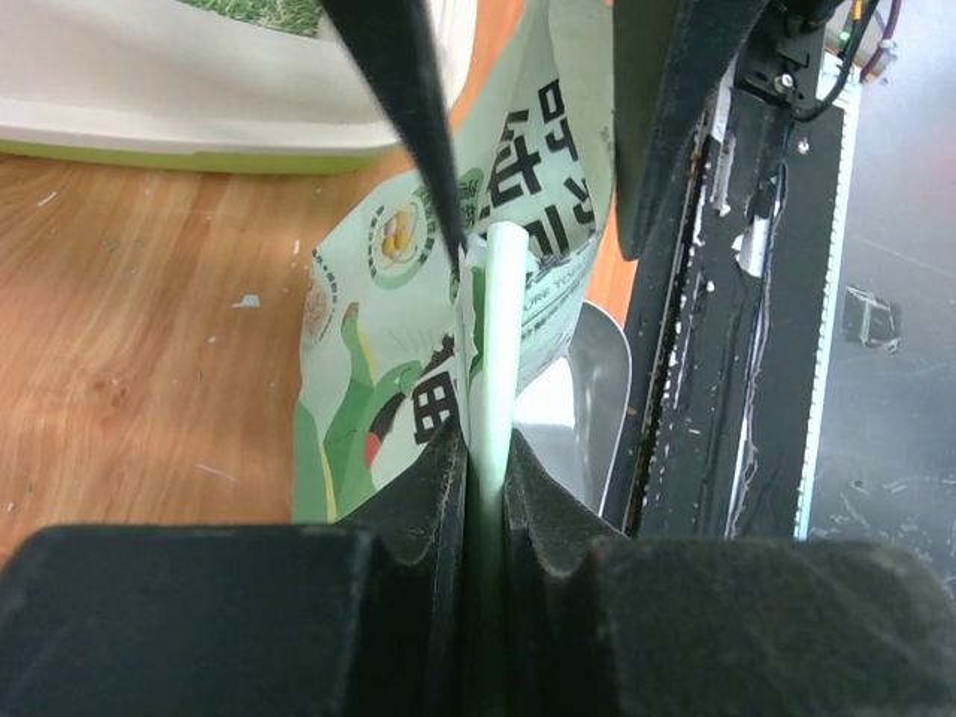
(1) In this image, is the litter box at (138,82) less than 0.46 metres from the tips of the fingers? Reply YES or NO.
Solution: YES.
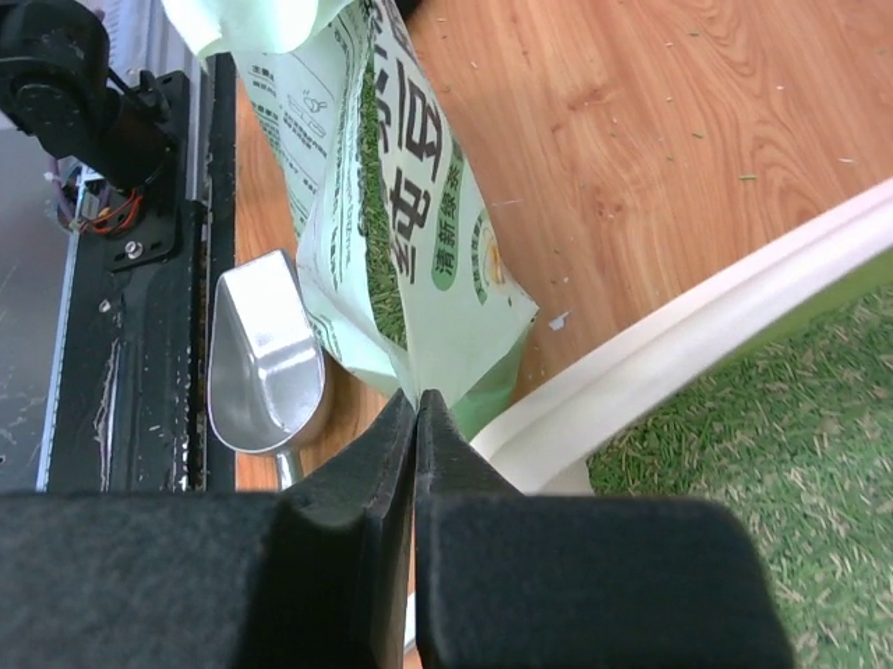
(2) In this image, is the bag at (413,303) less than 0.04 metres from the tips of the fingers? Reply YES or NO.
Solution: YES.
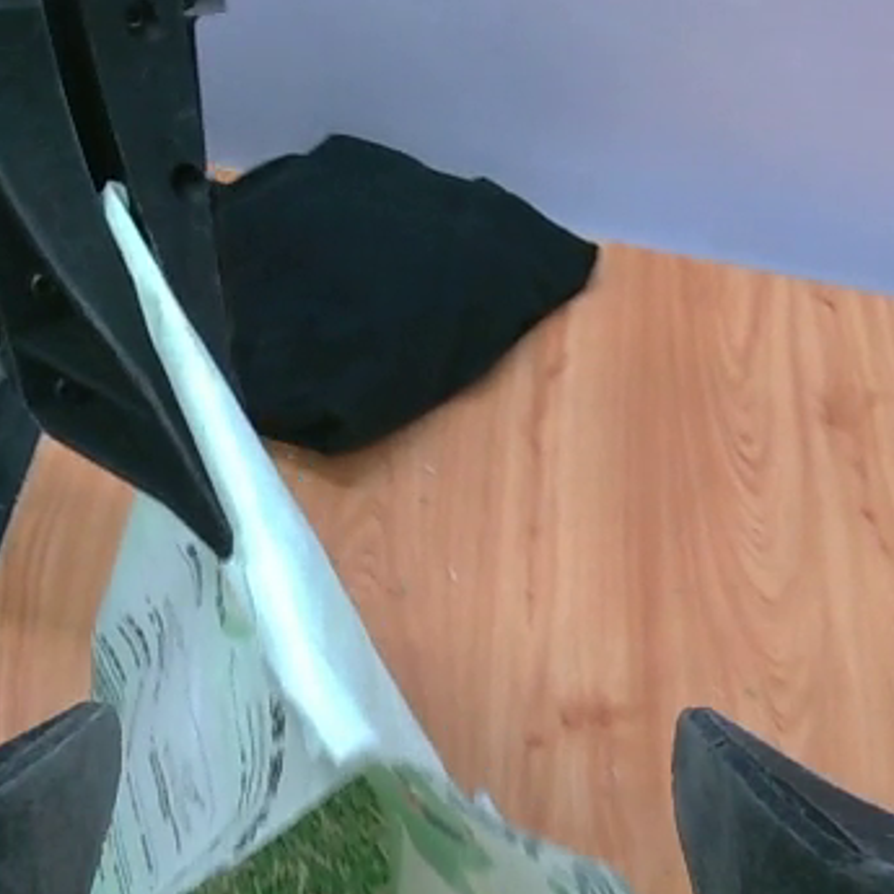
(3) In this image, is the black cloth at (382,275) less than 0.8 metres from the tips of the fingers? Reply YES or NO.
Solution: YES.
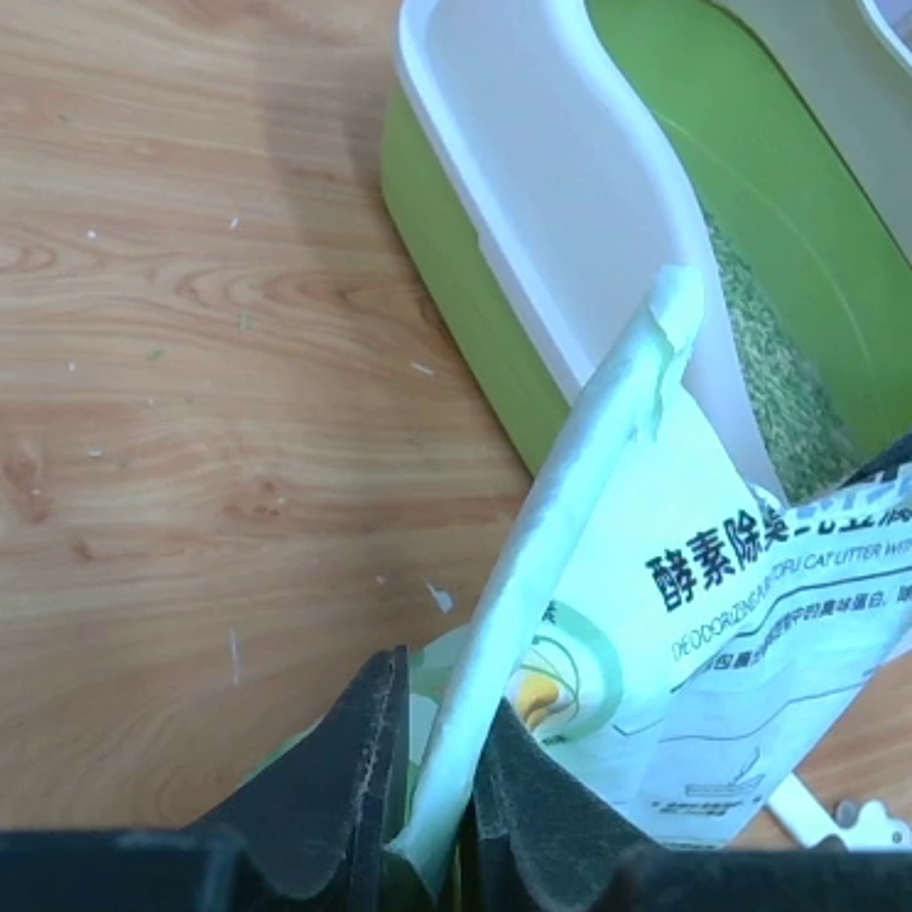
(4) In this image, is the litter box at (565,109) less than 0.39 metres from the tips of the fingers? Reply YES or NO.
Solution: YES.
